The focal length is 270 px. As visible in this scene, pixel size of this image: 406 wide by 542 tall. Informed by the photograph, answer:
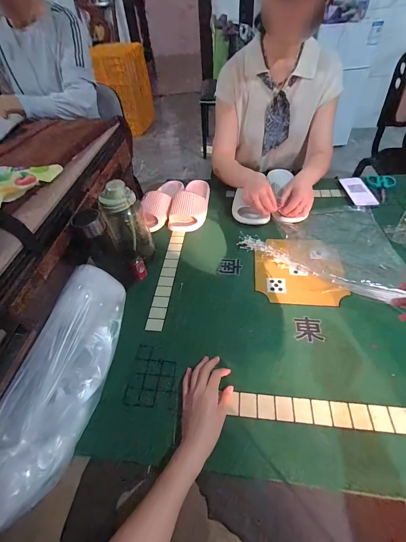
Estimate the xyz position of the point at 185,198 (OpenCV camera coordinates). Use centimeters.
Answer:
(-5.4, -22.8, 83.9)

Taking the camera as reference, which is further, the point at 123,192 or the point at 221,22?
the point at 221,22

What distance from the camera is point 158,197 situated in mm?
856

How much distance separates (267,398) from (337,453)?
0.13m

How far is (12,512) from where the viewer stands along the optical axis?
1.269ft

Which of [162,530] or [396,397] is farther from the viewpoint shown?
[396,397]

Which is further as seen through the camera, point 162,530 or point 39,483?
point 39,483

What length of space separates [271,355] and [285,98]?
2.767ft

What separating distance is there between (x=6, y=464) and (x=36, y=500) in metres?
0.08

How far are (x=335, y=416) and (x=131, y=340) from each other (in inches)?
16.32

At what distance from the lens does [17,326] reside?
421 mm

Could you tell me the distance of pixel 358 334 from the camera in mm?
552

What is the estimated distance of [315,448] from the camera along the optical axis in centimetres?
43.2

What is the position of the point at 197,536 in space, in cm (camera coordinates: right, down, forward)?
(-0.7, 37.4, 37.4)

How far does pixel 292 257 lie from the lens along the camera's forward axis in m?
0.71

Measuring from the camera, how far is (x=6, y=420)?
15.63 inches

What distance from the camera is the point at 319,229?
76.7 centimetres

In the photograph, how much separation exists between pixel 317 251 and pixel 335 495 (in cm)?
51.4

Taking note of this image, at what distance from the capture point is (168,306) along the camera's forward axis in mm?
645

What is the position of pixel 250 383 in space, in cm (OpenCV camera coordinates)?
(9.2, 21.9, 51.8)

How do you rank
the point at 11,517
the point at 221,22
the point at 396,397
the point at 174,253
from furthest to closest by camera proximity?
the point at 221,22, the point at 174,253, the point at 396,397, the point at 11,517

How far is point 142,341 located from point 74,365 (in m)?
0.14

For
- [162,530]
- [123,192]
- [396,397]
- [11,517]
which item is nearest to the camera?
[162,530]
